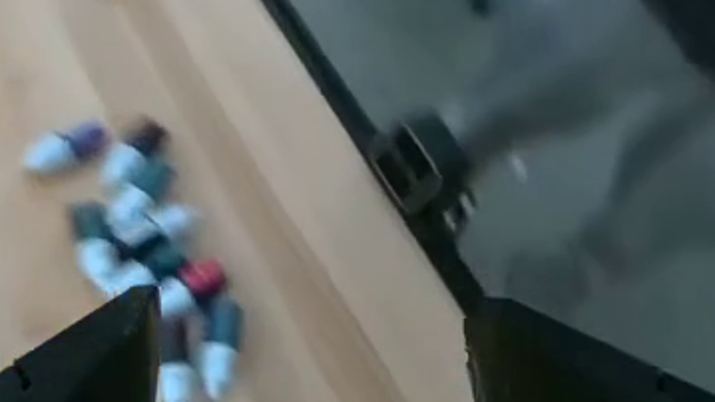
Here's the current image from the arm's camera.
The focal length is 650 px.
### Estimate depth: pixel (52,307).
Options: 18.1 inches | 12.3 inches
12.3 inches

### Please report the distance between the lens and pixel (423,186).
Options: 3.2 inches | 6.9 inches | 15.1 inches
15.1 inches

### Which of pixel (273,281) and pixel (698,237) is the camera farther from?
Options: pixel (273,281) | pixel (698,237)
pixel (698,237)

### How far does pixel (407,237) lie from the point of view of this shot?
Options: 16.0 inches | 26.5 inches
16.0 inches

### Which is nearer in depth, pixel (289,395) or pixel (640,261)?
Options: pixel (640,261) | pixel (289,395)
pixel (289,395)

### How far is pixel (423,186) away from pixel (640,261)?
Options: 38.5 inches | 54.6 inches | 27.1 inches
54.6 inches

